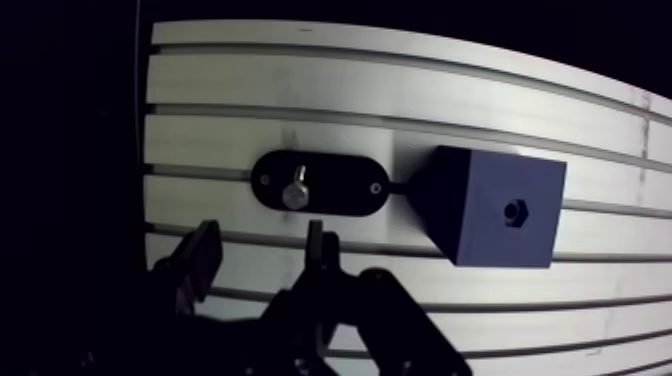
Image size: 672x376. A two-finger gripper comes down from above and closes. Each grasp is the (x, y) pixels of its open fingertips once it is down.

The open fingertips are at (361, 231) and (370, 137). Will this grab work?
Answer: Yes

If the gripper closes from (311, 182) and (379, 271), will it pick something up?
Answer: No

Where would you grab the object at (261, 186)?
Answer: [[273, 135], [345, 229]]

